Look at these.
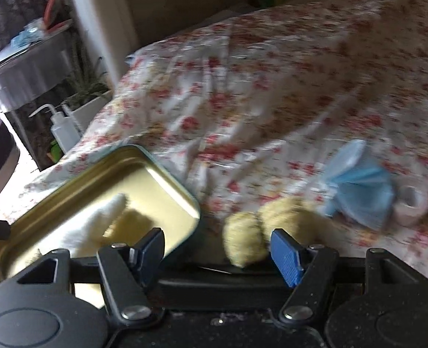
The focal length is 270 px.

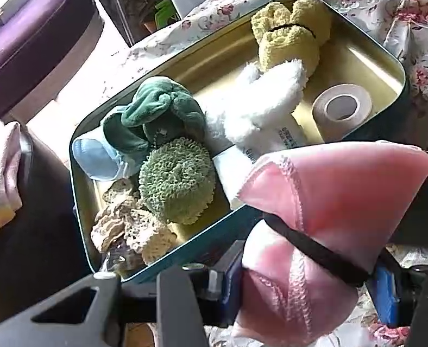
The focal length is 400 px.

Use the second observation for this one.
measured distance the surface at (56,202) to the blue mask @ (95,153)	34.7 cm
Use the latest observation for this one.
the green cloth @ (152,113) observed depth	32.0 cm
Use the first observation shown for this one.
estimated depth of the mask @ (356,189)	24.7 cm
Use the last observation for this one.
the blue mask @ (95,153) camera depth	37.0 cm
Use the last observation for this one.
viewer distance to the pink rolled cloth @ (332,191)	10.7 cm
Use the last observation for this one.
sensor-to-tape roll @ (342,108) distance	29.8 cm
